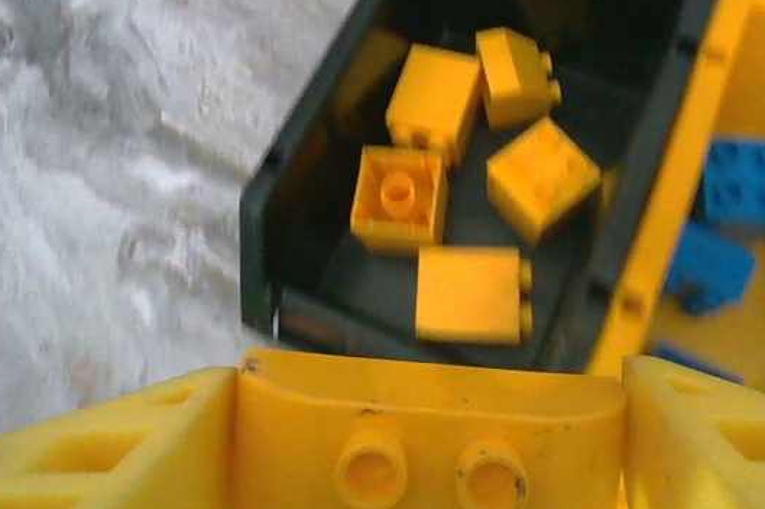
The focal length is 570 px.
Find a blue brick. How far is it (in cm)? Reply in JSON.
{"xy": [710, 272], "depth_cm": 20.1}
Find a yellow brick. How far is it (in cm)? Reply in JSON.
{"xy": [540, 177], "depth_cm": 21.5}
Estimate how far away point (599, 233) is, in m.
0.170
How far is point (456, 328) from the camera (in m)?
0.207
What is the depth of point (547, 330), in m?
0.229
